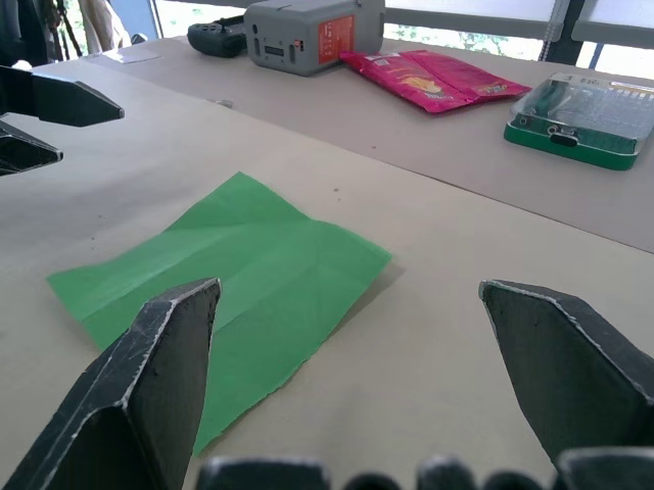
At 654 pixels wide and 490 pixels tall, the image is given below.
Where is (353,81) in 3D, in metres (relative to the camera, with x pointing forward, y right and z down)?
(0.506, 0.033, -0.206)

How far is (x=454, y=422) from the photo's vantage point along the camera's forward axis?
16.3 cm

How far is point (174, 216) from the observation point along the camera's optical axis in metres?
0.28

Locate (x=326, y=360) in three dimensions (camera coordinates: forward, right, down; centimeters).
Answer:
(18.8, 0.0, 5.5)

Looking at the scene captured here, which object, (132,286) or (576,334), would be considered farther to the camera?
(132,286)

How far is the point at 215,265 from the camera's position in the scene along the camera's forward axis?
241 millimetres

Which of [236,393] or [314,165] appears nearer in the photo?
[236,393]

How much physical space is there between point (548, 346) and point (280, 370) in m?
0.13

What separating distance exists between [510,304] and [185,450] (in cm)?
7.4

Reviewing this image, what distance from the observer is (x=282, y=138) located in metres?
0.38

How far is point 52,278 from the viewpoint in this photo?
0.23 meters

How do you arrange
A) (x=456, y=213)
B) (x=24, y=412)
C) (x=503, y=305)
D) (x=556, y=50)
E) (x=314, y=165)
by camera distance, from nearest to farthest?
(x=503, y=305) → (x=24, y=412) → (x=456, y=213) → (x=314, y=165) → (x=556, y=50)

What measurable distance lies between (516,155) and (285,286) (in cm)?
24.7

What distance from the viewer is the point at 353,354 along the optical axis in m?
0.19

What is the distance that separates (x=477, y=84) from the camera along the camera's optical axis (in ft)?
1.54

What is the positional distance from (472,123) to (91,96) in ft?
1.10

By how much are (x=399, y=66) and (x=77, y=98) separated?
384 mm

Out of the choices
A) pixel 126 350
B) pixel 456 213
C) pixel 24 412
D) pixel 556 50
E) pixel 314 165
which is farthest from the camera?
pixel 556 50

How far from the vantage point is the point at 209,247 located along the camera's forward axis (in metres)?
0.25

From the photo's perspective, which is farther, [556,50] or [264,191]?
[556,50]

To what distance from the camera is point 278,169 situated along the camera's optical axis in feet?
1.09

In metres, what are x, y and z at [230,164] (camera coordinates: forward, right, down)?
(0.340, -0.082, -0.067)

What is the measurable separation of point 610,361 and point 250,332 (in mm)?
165
